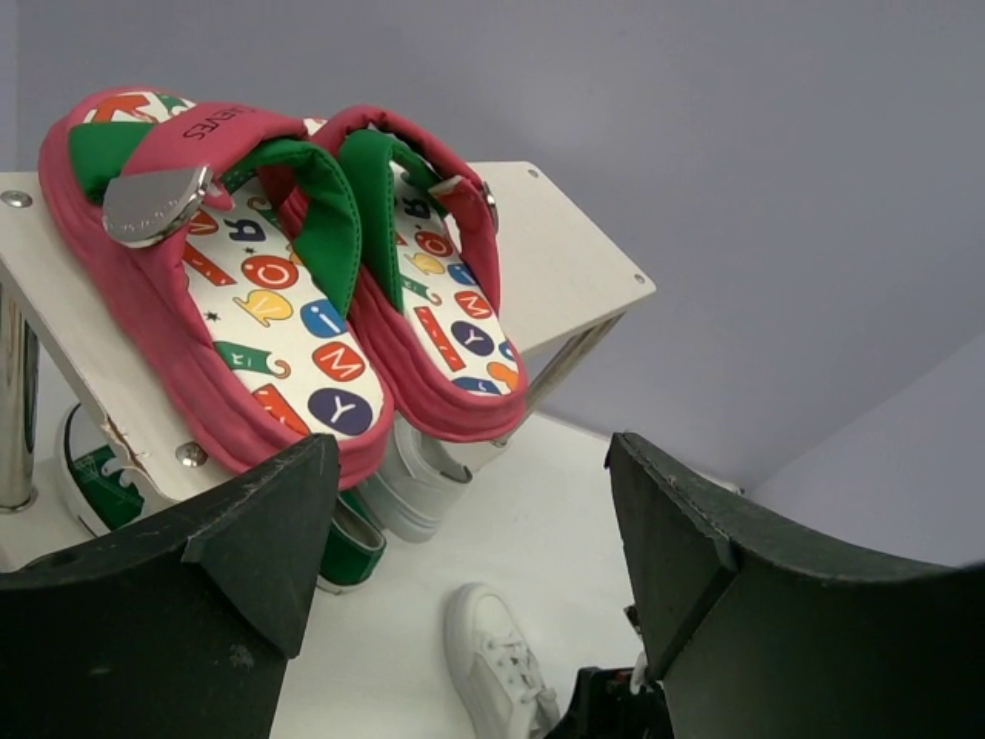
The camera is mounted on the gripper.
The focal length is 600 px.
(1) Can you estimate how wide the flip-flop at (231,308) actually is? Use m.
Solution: Around 0.112 m across.
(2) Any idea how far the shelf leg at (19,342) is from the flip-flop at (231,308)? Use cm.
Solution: Around 17.0 cm.
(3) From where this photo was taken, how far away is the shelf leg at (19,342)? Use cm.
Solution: The camera is 32.6 cm from the shelf leg at (19,342).
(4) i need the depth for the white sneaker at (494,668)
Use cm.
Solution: The white sneaker at (494,668) sits about 58.2 cm away.
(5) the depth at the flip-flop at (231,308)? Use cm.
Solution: It's 24.8 cm away.
